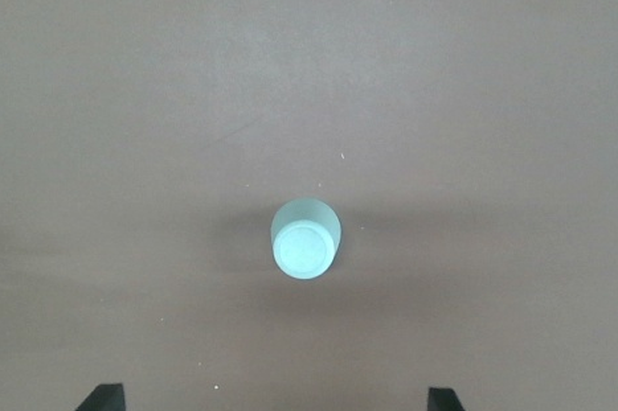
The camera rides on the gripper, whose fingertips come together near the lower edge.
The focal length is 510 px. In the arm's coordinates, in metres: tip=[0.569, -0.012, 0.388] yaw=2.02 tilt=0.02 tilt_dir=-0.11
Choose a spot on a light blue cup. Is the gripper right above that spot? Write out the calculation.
Light blue cup: at (305, 225)
Spot straight below the gripper: (304, 233)
Offset right in the picture: about 0.001 m
Offset up in the picture: about 0.007 m
Picture right, in the arm's axes = (cos(yaw), sin(yaw)) = (cos(2.02), sin(2.02)) = (-0.434, 0.901)
Picture up, in the arm's axes = (-sin(yaw), cos(yaw)) = (-0.901, -0.434)
Move = offset right * picture right + offset up * picture up = 0.001 * (-0.434, 0.901) + 0.007 * (-0.901, -0.434) = (-0.007, -0.002) m
Goal = tip + move = (0.569, -0.012) + (-0.007, -0.002) = (0.562, -0.014) m
Length of the move = sqrt((-0.007)^2 + (-0.002)^2) = 0.007 m
Lined up (within 0.02 m)? 0.007 < 0.02, so yes
